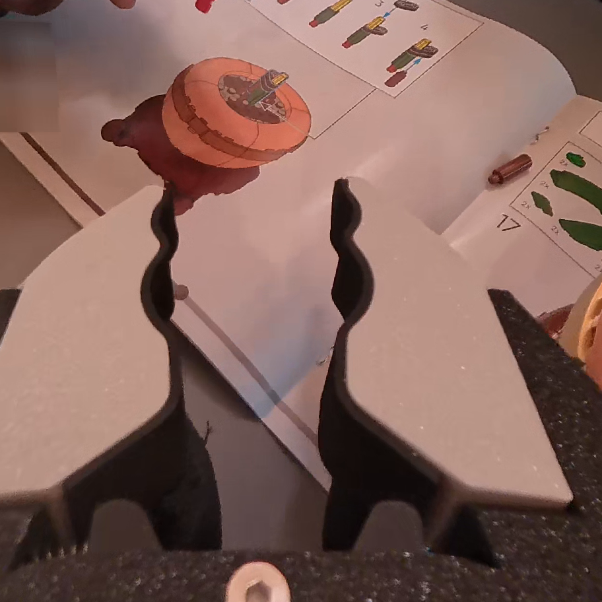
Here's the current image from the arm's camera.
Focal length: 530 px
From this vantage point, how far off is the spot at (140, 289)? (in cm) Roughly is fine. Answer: About 9 centimetres.
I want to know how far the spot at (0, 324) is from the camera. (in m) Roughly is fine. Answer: About 0.08 metres.
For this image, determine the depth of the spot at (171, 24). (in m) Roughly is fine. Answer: About 0.20 metres.
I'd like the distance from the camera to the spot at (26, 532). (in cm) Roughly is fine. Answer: About 6 centimetres.
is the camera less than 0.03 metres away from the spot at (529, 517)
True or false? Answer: False.
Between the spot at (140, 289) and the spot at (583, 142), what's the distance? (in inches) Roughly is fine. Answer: About 7 inches.
